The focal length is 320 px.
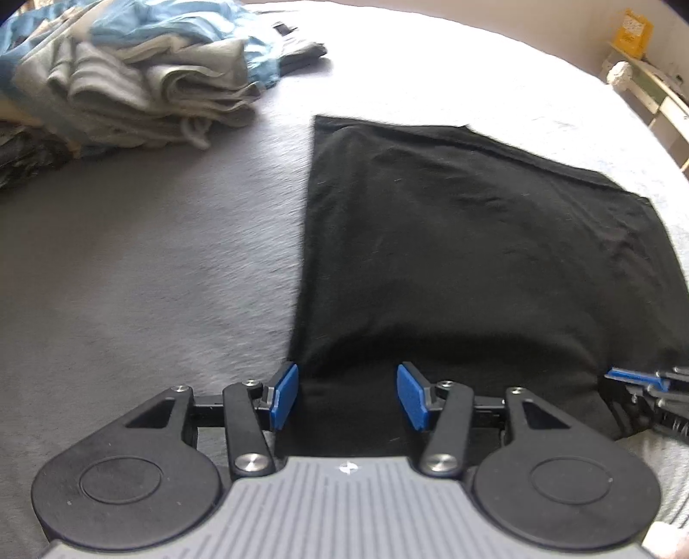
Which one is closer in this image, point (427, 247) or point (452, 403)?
point (452, 403)

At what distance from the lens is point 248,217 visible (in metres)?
0.21

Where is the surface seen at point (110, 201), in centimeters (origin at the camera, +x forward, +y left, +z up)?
(21.5, 20.4, 8.0)

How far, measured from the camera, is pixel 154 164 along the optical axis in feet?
0.78

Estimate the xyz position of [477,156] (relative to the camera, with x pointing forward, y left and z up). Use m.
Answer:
(0.257, -0.119, 0.126)

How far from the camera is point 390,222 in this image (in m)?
0.21

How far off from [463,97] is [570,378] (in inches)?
13.58

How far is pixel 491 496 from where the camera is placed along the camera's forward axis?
0.05 metres

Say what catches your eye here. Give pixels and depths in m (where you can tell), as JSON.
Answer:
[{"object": "bed", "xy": [128, 267], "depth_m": 0.189}, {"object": "black garment", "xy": [473, 241], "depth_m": 0.208}, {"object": "yellow box", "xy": [636, 29]}]

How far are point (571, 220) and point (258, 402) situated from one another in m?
0.29

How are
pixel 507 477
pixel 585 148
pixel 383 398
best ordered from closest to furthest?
pixel 507 477 → pixel 383 398 → pixel 585 148

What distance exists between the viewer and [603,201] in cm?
26.2

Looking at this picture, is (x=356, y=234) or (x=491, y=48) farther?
(x=491, y=48)

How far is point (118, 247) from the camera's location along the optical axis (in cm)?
19.6

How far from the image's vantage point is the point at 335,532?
0.04 metres

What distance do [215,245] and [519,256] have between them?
8.34 inches

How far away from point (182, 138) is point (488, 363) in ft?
1.01

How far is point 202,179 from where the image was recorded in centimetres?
22.9
